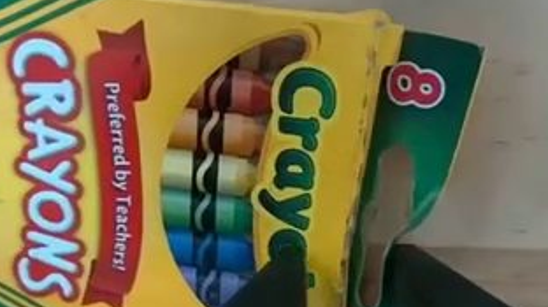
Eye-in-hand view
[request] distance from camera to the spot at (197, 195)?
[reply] 10.4 cm.
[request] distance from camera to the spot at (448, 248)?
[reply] 10.2 cm.
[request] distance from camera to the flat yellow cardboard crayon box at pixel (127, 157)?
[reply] 10.4 cm.
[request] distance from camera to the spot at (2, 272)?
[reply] 11.6 cm.
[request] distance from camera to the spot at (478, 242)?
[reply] 10.1 cm.
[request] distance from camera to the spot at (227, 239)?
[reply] 10.5 cm.
